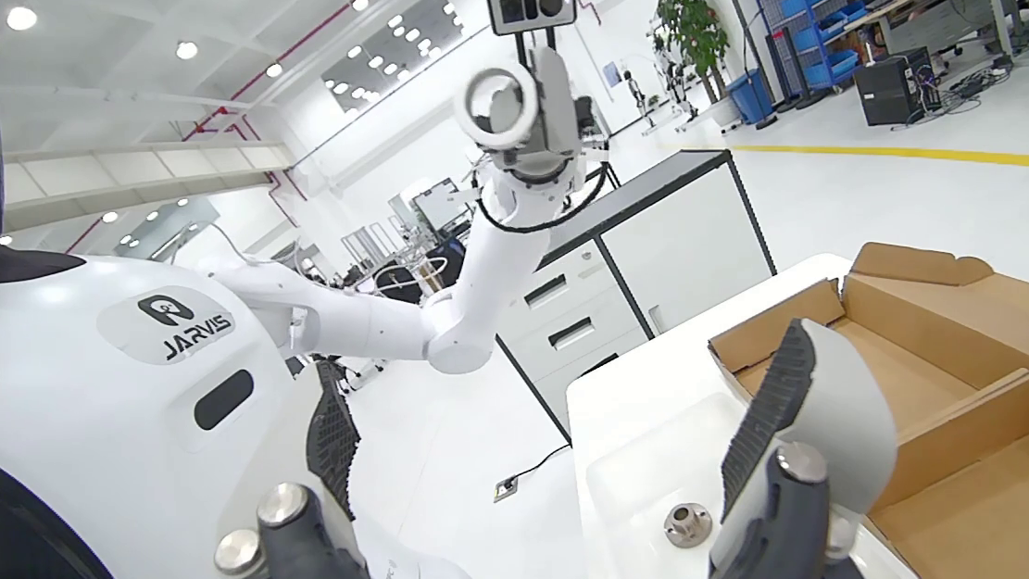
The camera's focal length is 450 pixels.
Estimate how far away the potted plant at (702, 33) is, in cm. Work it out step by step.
True size ≈ 44.0 cm
Edges: (678, 49), (719, 23)
Apparent size = √((719 − 678)² + (49 − 23)²) = 49 px
Depth = focal length × true size / apparent size = 450 × 44.0 / 49 = 404.1 cm
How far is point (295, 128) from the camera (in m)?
6.05
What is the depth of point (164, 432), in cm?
29.5
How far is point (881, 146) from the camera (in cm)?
286.0
